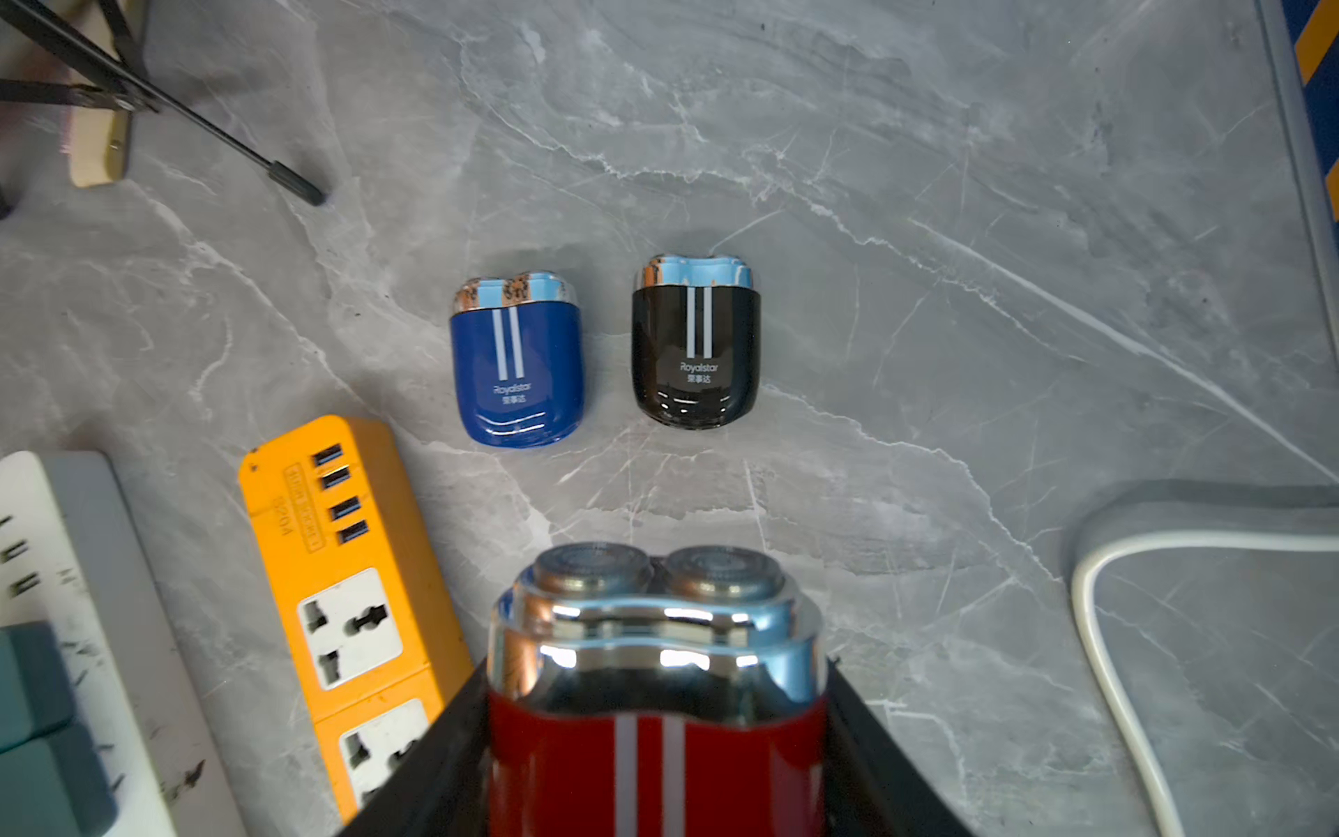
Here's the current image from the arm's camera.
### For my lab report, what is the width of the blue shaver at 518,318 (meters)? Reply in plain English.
Width-wise, the blue shaver at 518,318 comes in at 0.053 meters.

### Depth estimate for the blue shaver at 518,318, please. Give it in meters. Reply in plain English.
The z-distance from the camera to the blue shaver at 518,318 is 0.194 meters.

